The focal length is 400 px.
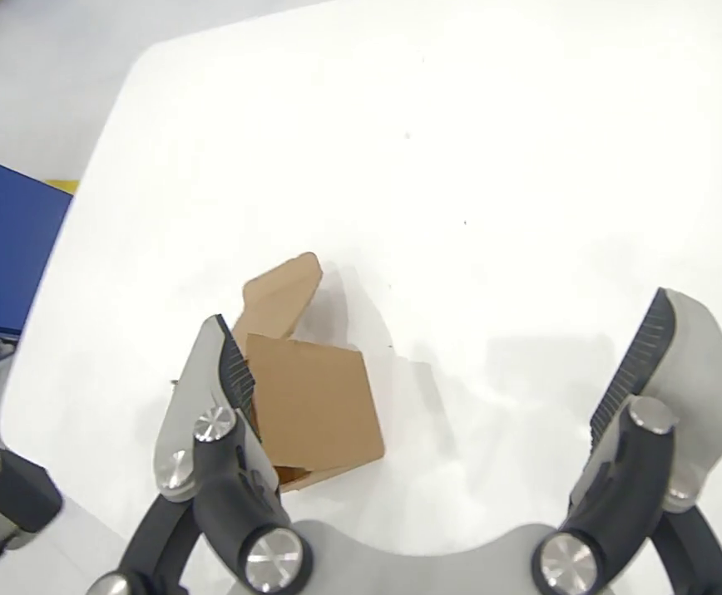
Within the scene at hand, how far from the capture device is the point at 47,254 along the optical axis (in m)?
1.189

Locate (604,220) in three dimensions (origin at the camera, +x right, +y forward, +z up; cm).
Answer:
(16.4, 25.0, 5.1)

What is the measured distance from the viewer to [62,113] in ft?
8.112

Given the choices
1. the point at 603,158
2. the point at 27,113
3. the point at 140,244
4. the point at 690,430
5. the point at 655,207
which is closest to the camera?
the point at 690,430

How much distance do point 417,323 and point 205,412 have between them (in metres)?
0.219

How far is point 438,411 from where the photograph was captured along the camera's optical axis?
0.894ft

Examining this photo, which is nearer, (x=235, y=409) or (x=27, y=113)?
(x=235, y=409)

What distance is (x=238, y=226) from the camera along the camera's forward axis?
1.391 ft

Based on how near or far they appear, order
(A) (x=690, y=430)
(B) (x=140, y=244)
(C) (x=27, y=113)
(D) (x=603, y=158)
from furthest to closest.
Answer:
(C) (x=27, y=113) > (B) (x=140, y=244) > (D) (x=603, y=158) > (A) (x=690, y=430)

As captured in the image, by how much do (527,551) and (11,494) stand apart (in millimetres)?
307

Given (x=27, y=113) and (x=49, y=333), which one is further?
(x=27, y=113)

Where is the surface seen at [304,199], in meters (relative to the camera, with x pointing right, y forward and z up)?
(-0.049, 0.389, 0.093)

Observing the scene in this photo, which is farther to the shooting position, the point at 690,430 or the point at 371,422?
the point at 371,422

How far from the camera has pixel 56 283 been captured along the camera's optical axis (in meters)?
0.574

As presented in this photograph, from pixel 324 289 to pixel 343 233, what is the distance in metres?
0.051

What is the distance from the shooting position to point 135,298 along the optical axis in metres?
0.476

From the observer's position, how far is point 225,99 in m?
0.498

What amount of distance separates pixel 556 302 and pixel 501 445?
9.9cm

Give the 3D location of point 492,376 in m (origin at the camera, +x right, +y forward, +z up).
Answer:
(0.090, 0.261, -0.053)

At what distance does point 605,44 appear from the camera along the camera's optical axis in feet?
0.921

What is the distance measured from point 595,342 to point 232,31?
0.576m

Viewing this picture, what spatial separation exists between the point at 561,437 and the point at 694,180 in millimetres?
184

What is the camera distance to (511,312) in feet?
0.870
